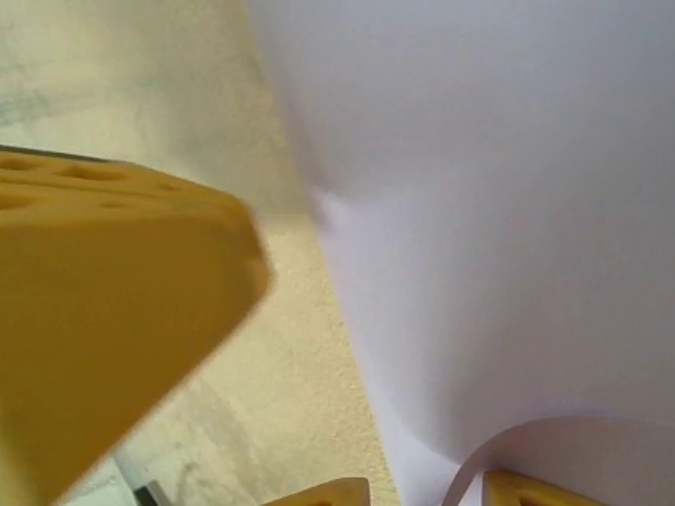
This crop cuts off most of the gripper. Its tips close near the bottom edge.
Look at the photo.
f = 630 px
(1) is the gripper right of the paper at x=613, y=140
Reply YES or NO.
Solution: NO
